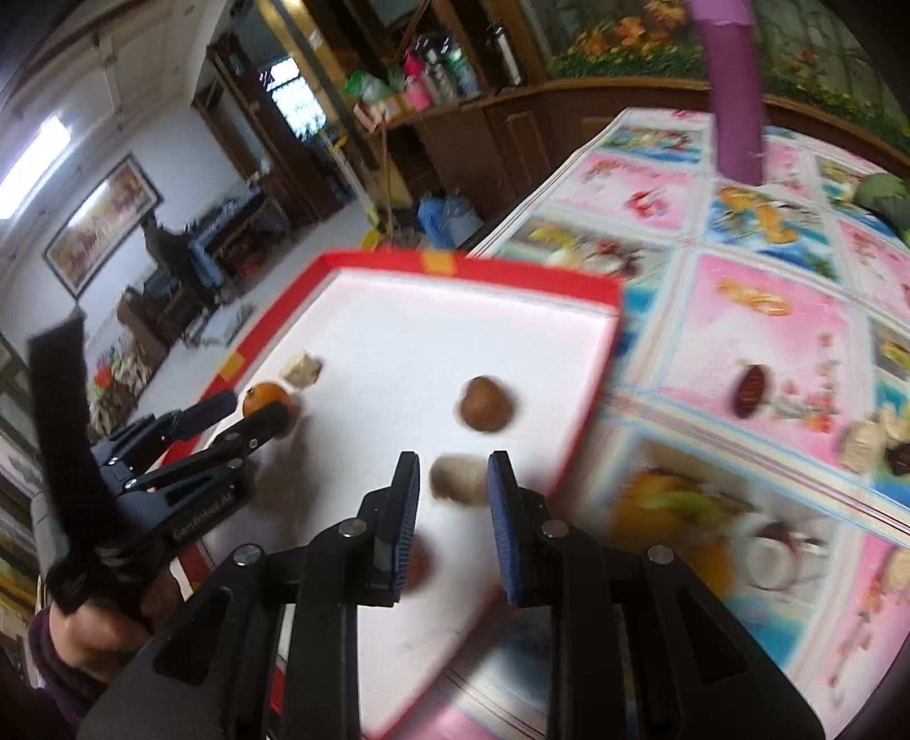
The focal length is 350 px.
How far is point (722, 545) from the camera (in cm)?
9.8
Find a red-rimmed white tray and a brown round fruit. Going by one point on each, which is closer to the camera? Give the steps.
Red-rimmed white tray: at (528, 273), depth ≈ 19.4 cm
Brown round fruit: at (484, 405), depth ≈ 15.4 cm
Comparison: 15.4 < 19.4
Closer to the camera: brown round fruit
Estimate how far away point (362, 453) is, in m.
0.183
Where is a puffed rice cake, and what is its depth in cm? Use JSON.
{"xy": [302, 369], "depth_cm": 22.2}
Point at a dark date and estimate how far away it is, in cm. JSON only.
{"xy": [751, 391], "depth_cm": 11.9}
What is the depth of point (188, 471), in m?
0.125
